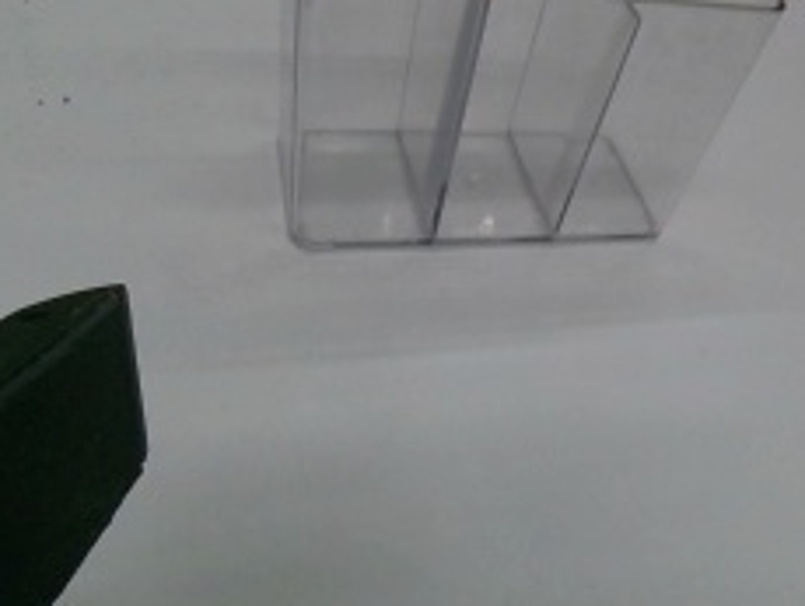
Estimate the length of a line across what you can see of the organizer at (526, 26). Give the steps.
Actual span ≈ 12.8 cm
Edges: (285, 66), (747, 66)
Span in pixels = 747 - 285 = 462 px
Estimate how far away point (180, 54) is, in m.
0.282
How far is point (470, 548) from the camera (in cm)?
17.6
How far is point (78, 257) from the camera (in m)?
0.212
